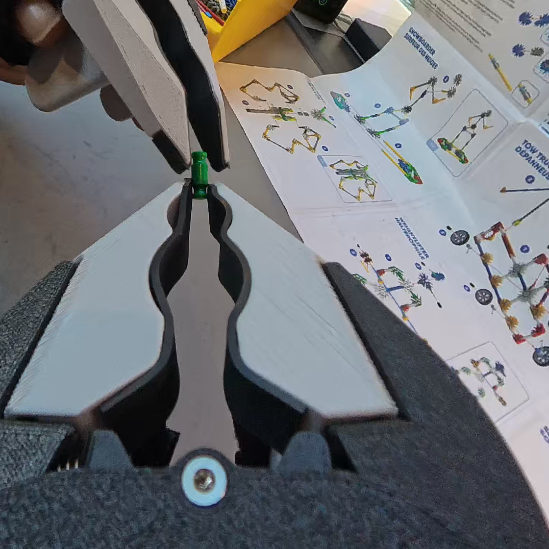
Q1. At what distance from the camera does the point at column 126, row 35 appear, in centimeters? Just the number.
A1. 11.0

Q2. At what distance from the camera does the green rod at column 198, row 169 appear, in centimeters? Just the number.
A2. 13.5

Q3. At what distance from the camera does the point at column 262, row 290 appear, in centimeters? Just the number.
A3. 9.1

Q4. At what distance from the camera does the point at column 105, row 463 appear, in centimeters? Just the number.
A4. 5.7

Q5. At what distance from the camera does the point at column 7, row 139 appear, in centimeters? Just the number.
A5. 20.4

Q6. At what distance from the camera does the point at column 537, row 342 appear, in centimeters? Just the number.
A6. 36.7

